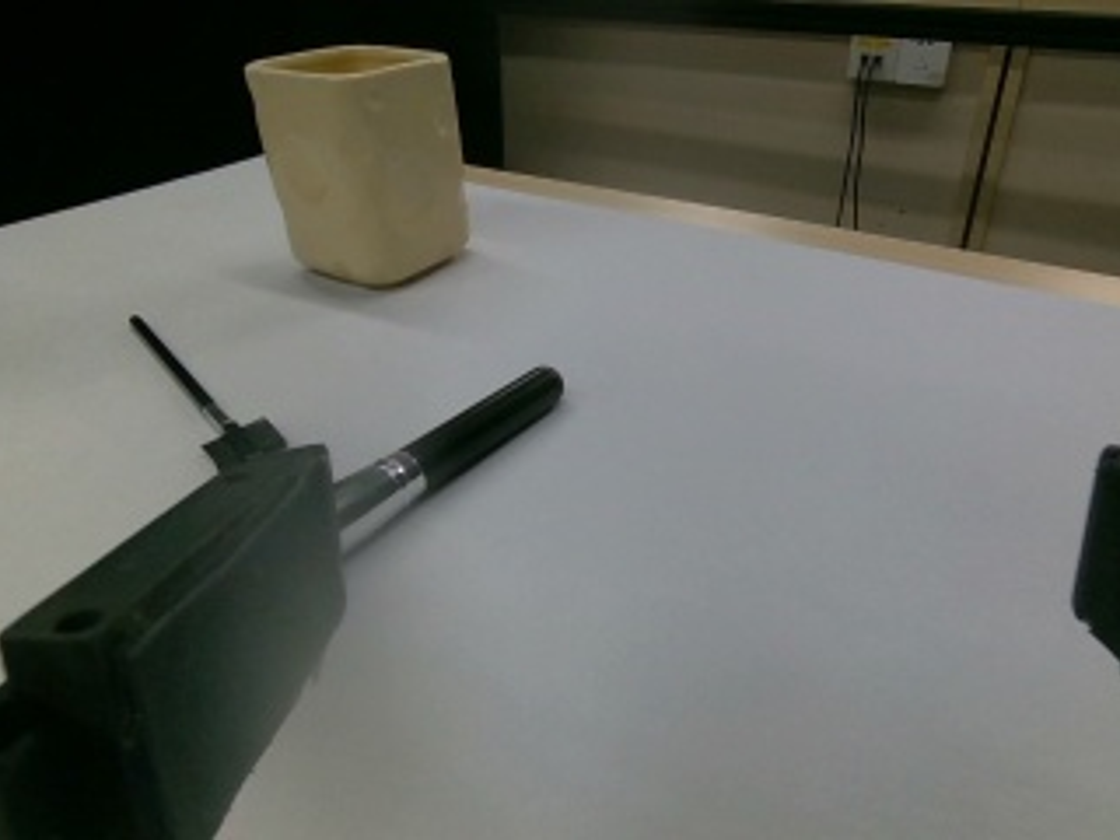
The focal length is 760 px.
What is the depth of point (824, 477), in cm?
26.9
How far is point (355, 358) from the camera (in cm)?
34.5
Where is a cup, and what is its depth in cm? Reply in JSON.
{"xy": [355, 103], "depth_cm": 35.2}
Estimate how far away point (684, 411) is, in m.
0.306
